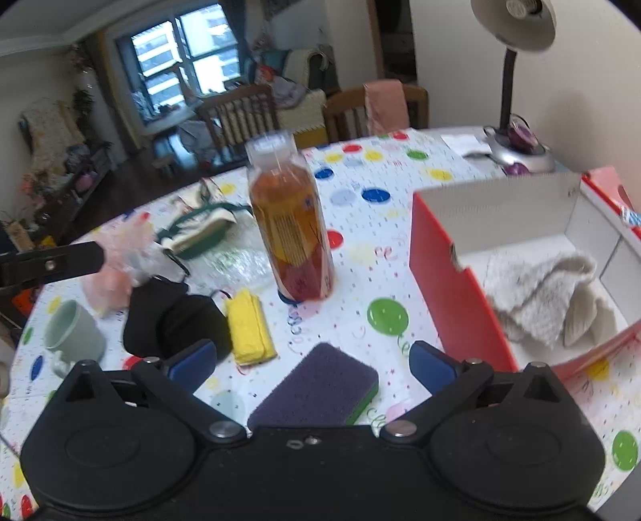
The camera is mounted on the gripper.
* **the pale green mug z distance from camera:** 10.6 inches.
* **white towel pixel:** (537, 296)
* **the surface at (399, 329) depth estimate:** 11.4 inches.
* **purple sponge in view:** Yes.
